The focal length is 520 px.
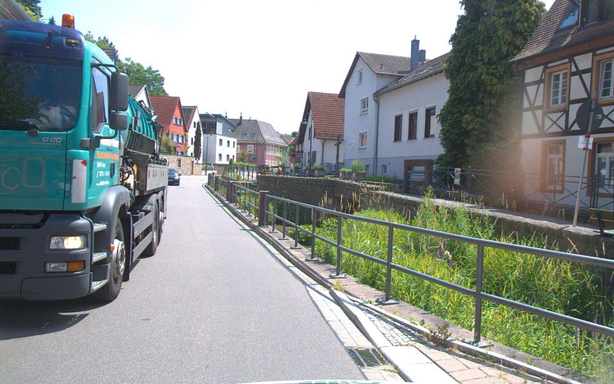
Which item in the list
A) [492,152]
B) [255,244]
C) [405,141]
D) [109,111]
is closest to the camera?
[109,111]

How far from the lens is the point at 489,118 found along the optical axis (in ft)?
78.7

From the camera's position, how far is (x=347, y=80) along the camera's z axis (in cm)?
4712

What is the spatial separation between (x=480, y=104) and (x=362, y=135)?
62.3ft

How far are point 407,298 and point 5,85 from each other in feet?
19.8

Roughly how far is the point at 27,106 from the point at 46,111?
0.26m

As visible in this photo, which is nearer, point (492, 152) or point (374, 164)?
point (492, 152)

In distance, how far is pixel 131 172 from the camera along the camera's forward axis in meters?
7.96

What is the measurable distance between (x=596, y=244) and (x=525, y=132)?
42.6 ft

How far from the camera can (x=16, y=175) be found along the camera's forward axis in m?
5.36

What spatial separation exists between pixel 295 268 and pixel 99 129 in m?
4.38

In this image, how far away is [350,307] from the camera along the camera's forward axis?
6541 millimetres

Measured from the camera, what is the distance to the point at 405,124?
3499cm

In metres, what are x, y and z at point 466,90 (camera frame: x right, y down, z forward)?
(7.64, -4.63, 25.56)

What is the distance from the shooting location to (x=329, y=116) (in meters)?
56.3

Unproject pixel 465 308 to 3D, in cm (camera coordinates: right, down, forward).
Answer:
(209, 155, 701)

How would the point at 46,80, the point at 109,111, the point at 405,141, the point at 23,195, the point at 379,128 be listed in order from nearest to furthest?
the point at 23,195
the point at 109,111
the point at 46,80
the point at 405,141
the point at 379,128

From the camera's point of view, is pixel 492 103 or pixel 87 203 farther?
pixel 492 103

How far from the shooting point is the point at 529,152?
20.9 metres

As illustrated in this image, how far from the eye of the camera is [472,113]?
24.9 m

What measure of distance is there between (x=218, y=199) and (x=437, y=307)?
25.9 metres

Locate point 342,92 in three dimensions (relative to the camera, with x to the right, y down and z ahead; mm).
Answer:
(2887, -8616, 48451)

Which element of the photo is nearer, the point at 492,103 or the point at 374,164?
the point at 492,103
